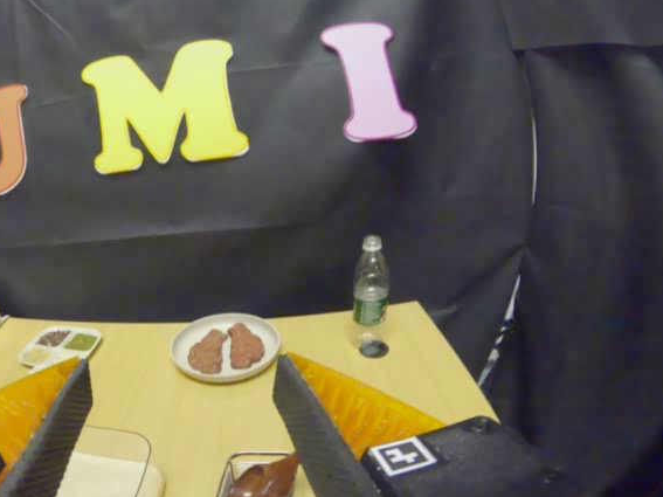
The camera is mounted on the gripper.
The camera is separated from the point at column 269, row 253 by 0.849 m.
Between the point at column 411, row 56 and the point at column 59, row 140, the one more in the foreground is the point at column 59, row 140.
The camera's distance to the point at column 132, row 107 comes out to 0.700 m.
The estimated depth of the point at column 156, row 253 from the camera is 0.786 m.
From the look of it, the point at column 302, row 167 is 0.815 m from the camera.
